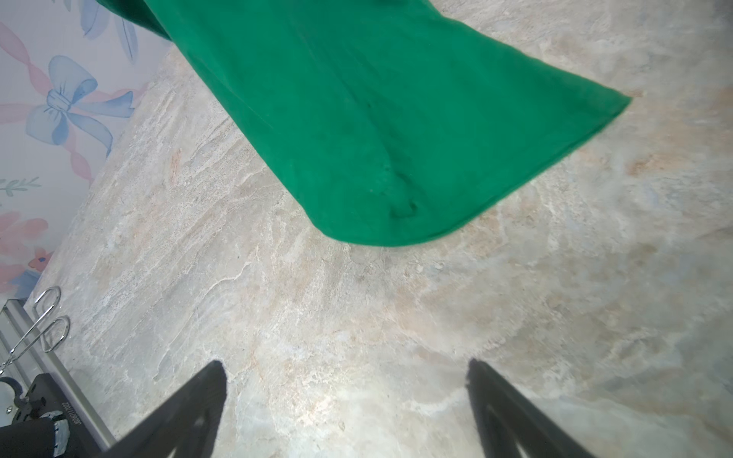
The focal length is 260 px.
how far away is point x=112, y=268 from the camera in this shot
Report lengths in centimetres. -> 38.4 centimetres
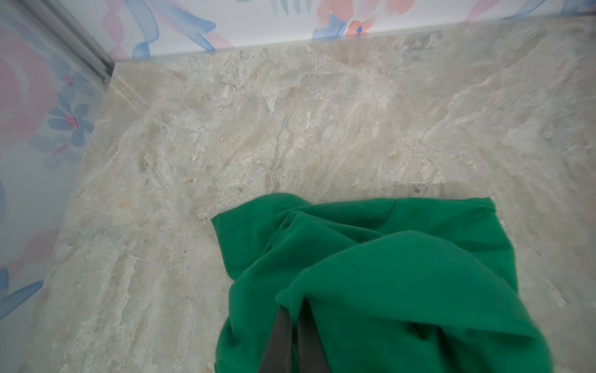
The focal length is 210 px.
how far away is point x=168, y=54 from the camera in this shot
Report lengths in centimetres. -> 33.6 centimetres
